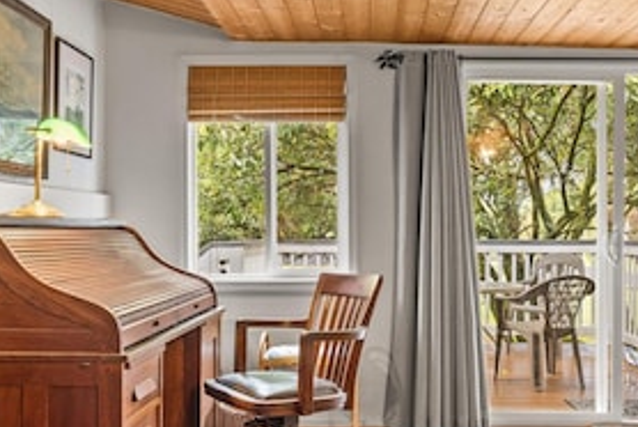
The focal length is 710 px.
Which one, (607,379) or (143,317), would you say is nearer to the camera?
(143,317)

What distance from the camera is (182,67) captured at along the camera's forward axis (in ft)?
13.8

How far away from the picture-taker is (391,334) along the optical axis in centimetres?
407

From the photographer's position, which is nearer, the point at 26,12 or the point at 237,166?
the point at 26,12

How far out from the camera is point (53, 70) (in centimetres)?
350

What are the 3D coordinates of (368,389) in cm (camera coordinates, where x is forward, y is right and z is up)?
(411, 29, -101)

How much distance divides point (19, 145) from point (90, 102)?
2.92 feet

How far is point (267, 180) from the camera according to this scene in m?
4.26

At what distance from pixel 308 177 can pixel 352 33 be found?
876 millimetres

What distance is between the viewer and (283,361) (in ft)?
11.9

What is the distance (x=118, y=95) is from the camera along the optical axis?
13.9ft

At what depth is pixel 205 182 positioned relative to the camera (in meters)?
4.30

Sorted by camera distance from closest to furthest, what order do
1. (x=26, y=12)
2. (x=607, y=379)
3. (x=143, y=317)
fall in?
1. (x=143, y=317)
2. (x=26, y=12)
3. (x=607, y=379)

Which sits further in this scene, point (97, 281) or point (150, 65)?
point (150, 65)

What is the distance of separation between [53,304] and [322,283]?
1.61 meters

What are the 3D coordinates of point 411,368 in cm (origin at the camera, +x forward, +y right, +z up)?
(396, 52, -86)

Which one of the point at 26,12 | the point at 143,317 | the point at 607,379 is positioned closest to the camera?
the point at 143,317

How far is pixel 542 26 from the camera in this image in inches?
142

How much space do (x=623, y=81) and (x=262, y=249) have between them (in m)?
2.32

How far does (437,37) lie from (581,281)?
5.90 ft

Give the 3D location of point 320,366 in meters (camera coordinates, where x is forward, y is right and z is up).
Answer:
(2.87, 0.01, -0.61)

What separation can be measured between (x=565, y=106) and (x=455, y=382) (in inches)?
79.9

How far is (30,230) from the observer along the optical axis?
2.38 metres
